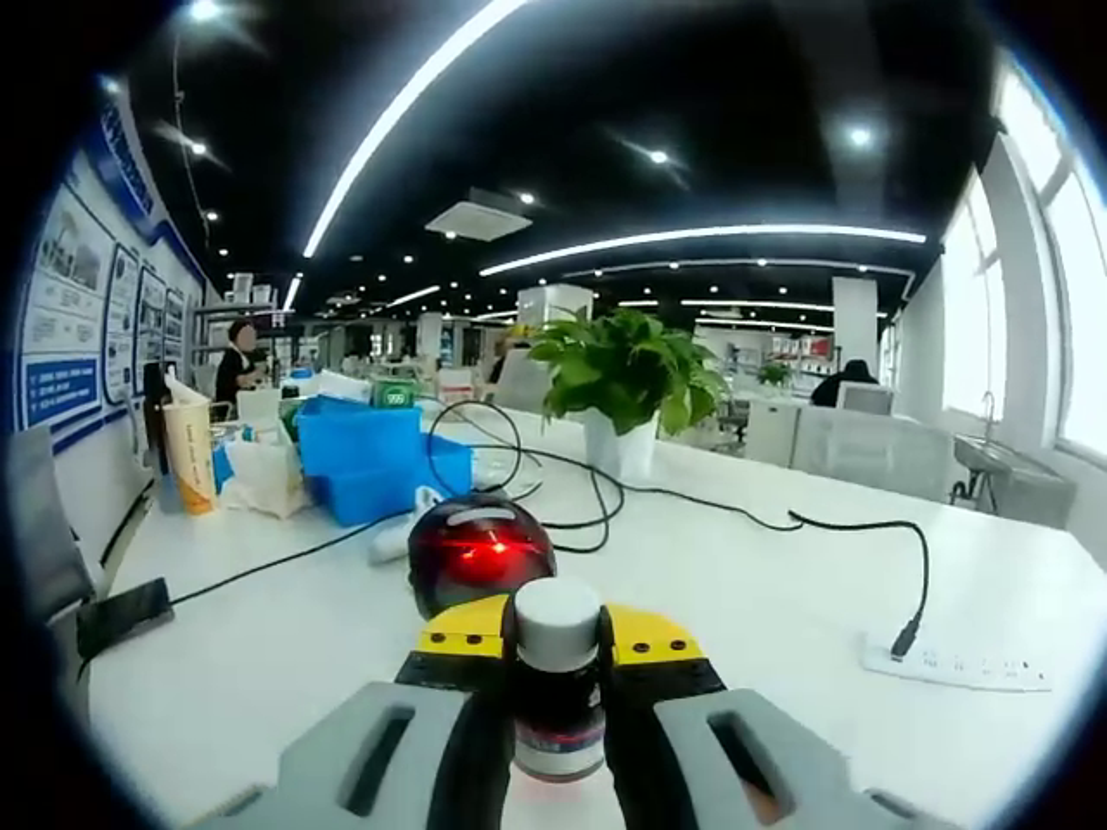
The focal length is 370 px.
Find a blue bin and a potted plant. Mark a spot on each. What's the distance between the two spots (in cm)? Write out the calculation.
Blue bin: pixel (348, 436), depth ≈ 38.2 cm
Potted plant: pixel (625, 370), depth ≈ 58.1 cm
Gap in the image plane ≈ 37.0 cm
Depth gap = 58.1 - 38.2 = 19.9 cm
Total distance = √(gap in the image plane² + depth gap²) = √(37.0² + 19.9²) = 42.0 cm
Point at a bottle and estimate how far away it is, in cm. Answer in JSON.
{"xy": [556, 683], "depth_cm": 8.6}
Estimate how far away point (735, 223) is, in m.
3.151
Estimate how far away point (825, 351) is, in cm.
401.9
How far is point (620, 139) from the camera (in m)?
2.226
